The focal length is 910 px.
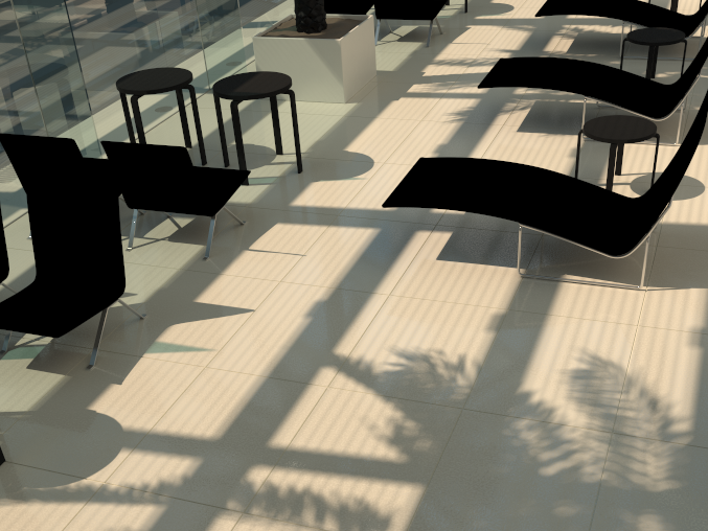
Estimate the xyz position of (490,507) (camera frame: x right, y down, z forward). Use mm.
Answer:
(670, 1175, 4333)

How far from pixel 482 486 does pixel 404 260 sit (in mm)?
2526

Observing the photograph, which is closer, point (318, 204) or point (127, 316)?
point (127, 316)

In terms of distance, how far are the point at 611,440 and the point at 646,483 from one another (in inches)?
14.7

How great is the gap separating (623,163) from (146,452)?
16.5 ft

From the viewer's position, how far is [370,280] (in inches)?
255

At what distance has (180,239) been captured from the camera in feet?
23.9

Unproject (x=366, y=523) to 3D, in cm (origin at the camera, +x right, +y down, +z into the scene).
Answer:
(6, 124, 429)

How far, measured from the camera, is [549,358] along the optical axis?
5464 millimetres

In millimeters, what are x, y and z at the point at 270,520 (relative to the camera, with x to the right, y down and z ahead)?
(-412, 1245, 4354)

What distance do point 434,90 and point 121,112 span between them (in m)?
3.29

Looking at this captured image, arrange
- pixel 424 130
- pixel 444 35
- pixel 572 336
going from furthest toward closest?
1. pixel 444 35
2. pixel 424 130
3. pixel 572 336

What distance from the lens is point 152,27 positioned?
956 centimetres

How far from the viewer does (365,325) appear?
5.94 metres

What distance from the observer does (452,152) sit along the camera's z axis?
8542 mm

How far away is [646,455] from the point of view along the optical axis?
4.60 m

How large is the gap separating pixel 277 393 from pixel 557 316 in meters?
1.90

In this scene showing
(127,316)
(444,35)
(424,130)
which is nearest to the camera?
(127,316)

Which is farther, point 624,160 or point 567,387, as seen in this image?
point 624,160

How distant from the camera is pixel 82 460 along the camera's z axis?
4.88 metres

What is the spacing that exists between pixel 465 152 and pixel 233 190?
2.36 meters

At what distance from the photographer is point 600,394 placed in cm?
510

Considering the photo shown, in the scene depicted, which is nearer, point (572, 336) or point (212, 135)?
point (572, 336)
